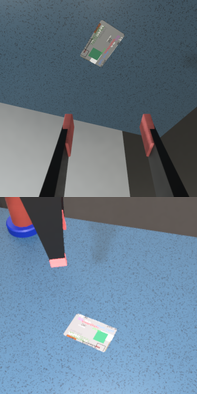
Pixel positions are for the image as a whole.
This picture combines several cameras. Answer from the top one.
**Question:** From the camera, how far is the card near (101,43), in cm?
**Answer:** It's about 32.5 cm away.

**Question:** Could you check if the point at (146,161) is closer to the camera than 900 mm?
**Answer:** No.

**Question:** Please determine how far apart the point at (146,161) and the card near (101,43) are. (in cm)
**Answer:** Estimated: 207.4 cm.

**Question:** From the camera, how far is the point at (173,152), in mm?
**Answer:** Around 1934 mm.

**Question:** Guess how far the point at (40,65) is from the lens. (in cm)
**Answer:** Approximately 36.2 cm.

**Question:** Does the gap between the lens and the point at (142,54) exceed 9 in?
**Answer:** Yes.

